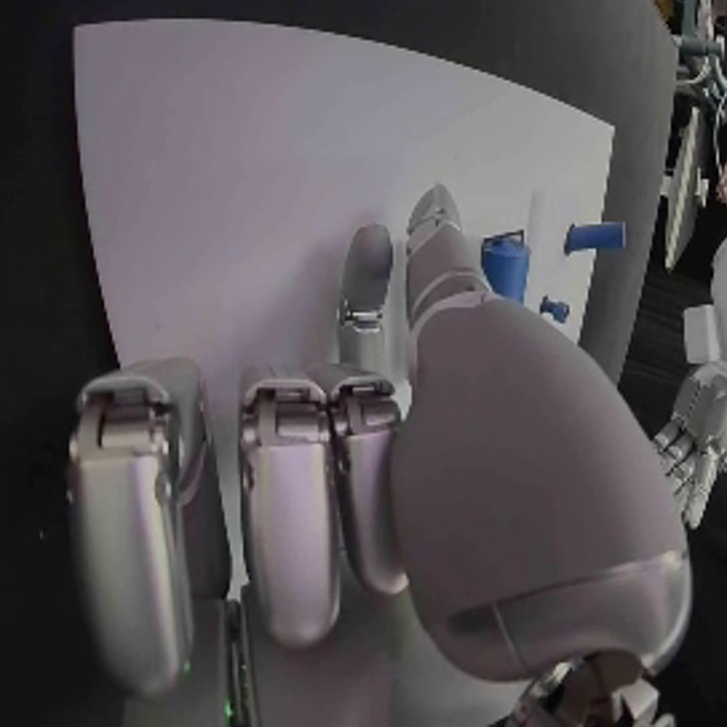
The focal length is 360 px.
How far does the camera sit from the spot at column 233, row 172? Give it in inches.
Roughly 4.0 inches
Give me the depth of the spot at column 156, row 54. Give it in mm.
Roughly 76 millimetres
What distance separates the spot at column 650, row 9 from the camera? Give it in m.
Roughly 0.260 metres
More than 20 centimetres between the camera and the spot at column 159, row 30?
No
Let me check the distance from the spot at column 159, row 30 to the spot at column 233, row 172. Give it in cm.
Roughly 4.0 centimetres
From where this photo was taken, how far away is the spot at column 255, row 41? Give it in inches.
Roughly 3.5 inches
